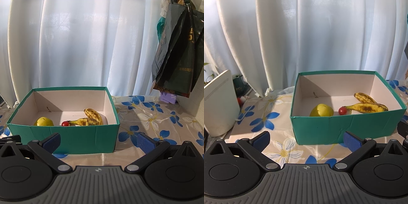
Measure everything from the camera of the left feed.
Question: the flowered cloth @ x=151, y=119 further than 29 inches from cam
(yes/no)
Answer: No.

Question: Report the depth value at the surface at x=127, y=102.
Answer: 54.8 centimeters.

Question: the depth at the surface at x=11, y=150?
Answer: 6.0 centimeters.

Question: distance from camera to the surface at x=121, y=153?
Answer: 30.9 centimeters.

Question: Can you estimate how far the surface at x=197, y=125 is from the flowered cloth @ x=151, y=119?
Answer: 26.1 centimeters.

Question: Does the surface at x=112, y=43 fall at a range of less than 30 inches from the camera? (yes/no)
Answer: Yes.

